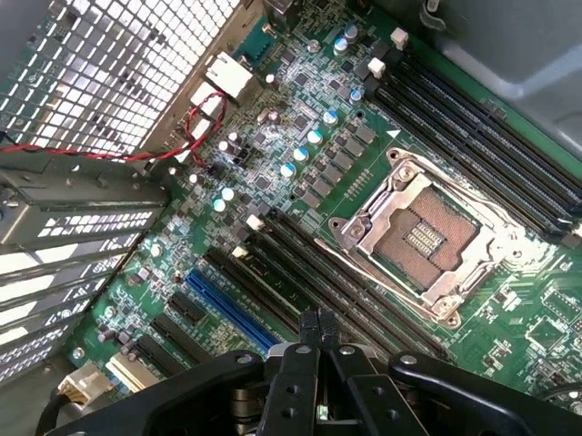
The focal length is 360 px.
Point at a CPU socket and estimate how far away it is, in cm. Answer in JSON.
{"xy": [429, 240], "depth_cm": 21.9}
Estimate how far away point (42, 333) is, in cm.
22.2
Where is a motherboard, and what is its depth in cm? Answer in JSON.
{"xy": [370, 190], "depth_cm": 22.4}
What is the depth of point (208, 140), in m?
0.237
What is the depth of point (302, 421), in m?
0.073
